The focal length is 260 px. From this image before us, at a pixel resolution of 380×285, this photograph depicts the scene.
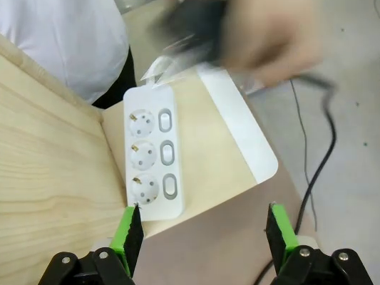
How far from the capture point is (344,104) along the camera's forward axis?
4.257 feet

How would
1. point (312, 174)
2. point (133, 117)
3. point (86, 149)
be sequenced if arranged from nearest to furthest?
1. point (86, 149)
2. point (133, 117)
3. point (312, 174)

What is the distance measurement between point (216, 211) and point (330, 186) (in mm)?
1082

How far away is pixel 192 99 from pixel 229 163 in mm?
106

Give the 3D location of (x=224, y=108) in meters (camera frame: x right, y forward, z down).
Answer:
(0.048, 0.363, -0.048)

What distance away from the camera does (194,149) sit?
355 mm

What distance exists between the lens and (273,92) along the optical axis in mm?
1347

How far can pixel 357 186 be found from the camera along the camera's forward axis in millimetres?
1188

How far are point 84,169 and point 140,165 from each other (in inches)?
3.36

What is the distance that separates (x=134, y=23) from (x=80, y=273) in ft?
5.415

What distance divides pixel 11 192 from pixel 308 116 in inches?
55.25

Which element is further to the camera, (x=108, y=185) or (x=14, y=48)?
(x=108, y=185)

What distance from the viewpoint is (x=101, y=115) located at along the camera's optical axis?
374 millimetres

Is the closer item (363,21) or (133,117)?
(133,117)

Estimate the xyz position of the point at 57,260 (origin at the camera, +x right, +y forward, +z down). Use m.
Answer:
(-0.053, 0.087, 0.047)

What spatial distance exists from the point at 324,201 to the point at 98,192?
1.249 m

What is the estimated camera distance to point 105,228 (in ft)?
0.762

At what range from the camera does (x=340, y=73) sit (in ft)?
4.403

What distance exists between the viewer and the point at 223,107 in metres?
0.363

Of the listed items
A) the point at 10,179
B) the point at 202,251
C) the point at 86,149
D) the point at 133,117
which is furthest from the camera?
the point at 202,251

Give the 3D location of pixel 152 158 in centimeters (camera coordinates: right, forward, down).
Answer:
(-4.6, 32.1, 2.0)

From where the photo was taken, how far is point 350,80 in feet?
4.356

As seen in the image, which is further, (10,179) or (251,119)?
(251,119)
